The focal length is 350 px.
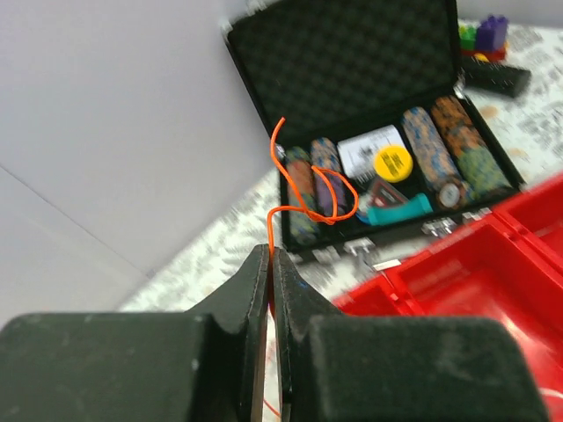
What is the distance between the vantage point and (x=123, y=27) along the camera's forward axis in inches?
16.28

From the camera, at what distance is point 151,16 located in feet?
1.395

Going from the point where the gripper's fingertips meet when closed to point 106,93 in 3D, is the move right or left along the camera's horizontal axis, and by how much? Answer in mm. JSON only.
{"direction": "left", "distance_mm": 212}

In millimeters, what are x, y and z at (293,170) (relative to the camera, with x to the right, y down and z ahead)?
(29, -68, 537)

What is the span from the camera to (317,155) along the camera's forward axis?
53.4 cm

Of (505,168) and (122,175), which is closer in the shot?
(505,168)

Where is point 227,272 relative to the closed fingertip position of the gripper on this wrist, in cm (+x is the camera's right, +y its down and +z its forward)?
(-7.1, 7.1, 38.1)

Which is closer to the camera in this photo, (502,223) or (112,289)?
(502,223)

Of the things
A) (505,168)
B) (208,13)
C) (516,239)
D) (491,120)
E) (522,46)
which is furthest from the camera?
(522,46)

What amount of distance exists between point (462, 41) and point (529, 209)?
1.153ft

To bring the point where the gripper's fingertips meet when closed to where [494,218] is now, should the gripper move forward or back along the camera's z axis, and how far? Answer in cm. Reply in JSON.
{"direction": "forward", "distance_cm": 18.0}

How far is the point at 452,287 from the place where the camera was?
38.0 centimetres

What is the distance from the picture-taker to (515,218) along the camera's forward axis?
321 mm

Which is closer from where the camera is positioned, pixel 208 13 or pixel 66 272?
pixel 208 13

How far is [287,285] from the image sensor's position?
0.096 metres

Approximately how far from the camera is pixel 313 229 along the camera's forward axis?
1.503 ft

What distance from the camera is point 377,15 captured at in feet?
1.503

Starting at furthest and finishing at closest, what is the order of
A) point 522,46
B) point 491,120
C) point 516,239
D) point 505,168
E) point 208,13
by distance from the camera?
point 522,46 → point 491,120 → point 208,13 → point 505,168 → point 516,239

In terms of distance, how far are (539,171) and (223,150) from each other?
1.446ft

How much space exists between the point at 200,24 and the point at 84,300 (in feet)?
1.473

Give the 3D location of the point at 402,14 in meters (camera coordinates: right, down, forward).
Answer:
(0.171, -0.267, 0.456)

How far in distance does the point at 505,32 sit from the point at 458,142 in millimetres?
228

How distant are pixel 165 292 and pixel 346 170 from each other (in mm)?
343

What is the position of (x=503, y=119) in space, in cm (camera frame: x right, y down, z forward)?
(32.7, -13.6, 48.7)

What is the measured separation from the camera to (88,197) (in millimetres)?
478

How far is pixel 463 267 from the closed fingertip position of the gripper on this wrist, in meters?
0.305

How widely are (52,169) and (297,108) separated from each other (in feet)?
1.175
